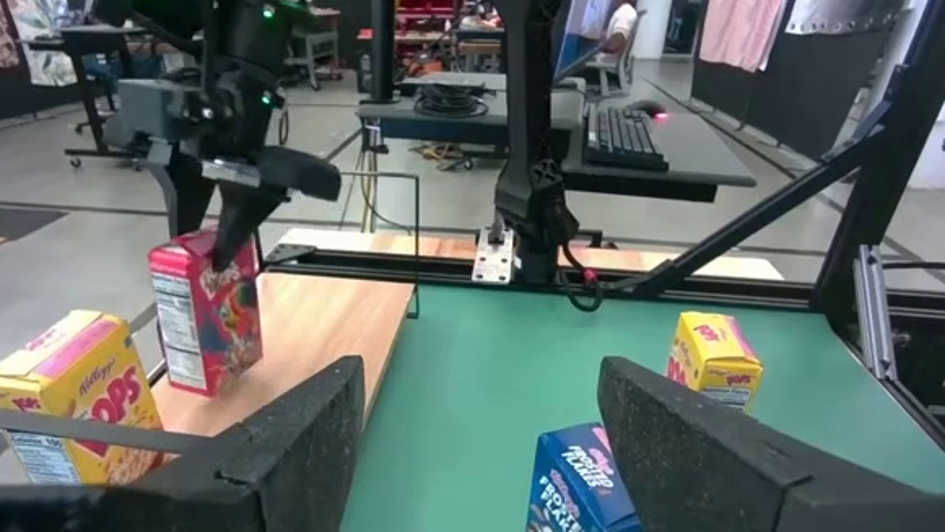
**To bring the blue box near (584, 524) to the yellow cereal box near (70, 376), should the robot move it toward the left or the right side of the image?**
left

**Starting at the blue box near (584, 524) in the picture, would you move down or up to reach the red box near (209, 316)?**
up

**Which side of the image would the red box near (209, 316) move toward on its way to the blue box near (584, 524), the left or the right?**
right

